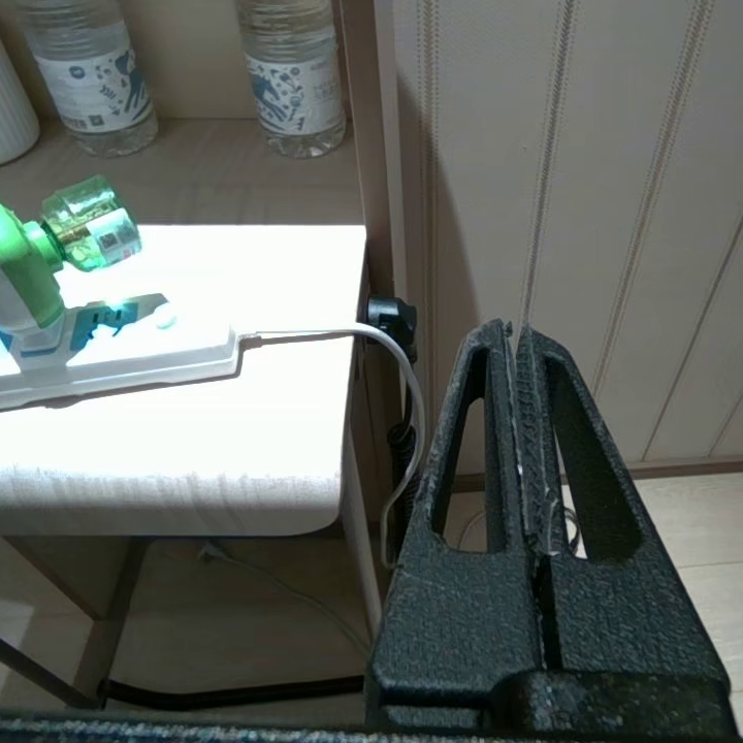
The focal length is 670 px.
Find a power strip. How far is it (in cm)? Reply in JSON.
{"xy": [134, 344], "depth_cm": 38.6}
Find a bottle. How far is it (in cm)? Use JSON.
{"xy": [74, 29], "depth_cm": 48.7}
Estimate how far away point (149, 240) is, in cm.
48.9
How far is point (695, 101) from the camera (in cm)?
69.2
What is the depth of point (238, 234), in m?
0.50
